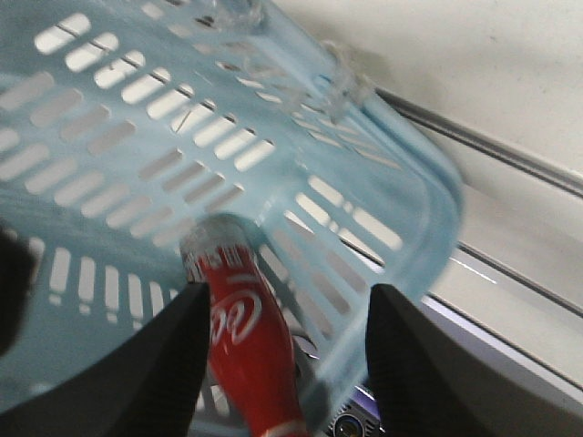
pixel (205, 175) depth value (cm): 34.8
camera-to-pixel (142, 287) distance (cm): 34.4
pixel (273, 163) observed depth (cm): 35.3
camera-to-pixel (301, 55) distance (cm): 16.8
depth at pixel (397, 278) (cm): 22.7
pixel (72, 235) depth (from camera) (cm): 32.6
